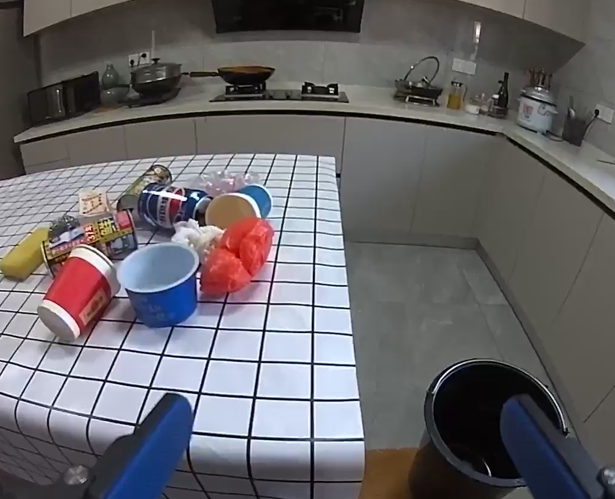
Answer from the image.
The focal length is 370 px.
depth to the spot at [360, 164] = 194.4cm
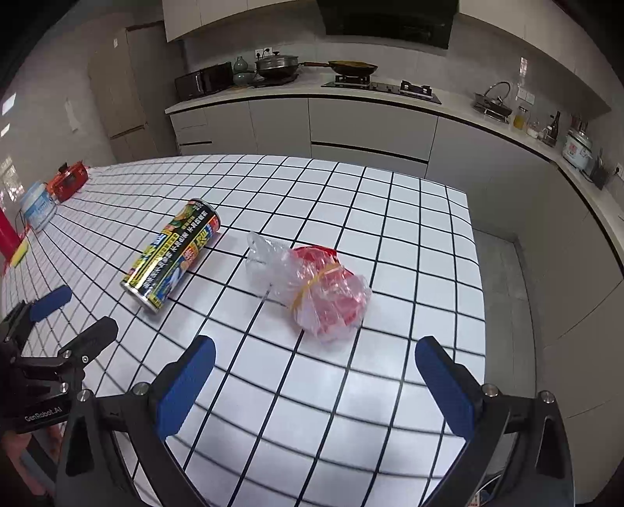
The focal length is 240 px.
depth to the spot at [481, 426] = 4.8cm
